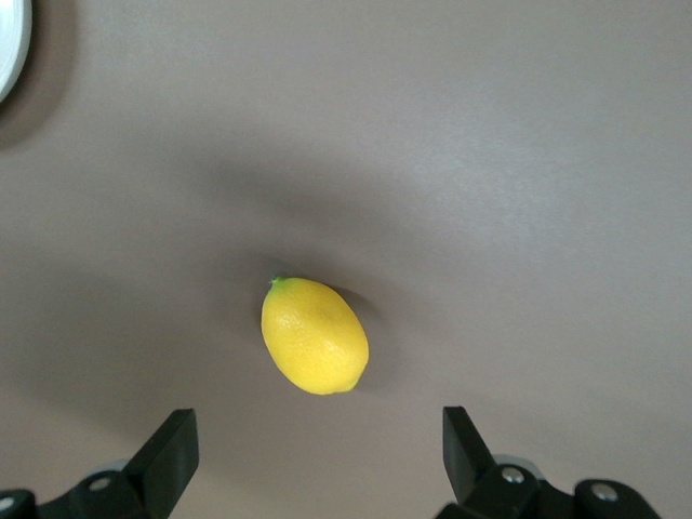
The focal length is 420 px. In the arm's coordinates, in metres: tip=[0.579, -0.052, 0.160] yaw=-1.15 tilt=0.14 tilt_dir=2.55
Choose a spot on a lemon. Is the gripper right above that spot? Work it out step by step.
Lemon: at (316, 340)
Going straight down, the gripper lands at: (353, 311)
Offset right in the image ≈ -0.023 m
Offset up in the image ≈ -0.012 m
Image right, in the arm's axes = (cos(yaw), sin(yaw)) = (cos(-1.15), sin(-1.15)) = (0.408, -0.913)
Image up, in the arm's axes = (-sin(yaw), cos(yaw)) = (0.913, 0.408)
Move = offset right · image right + offset up · image up = -0.023 · (0.408, -0.913) + (-0.012) · (0.913, 0.408) = (-0.020, 0.016) m
New position = tip + move = (0.579, -0.052) + (-0.020, 0.016) = (0.559, -0.036) m
Distance to move = √((-0.020)² + 0.016²) = 0.026 m
Lined up (within 0.02 m)? 0.026 ≥ 0.02, so no
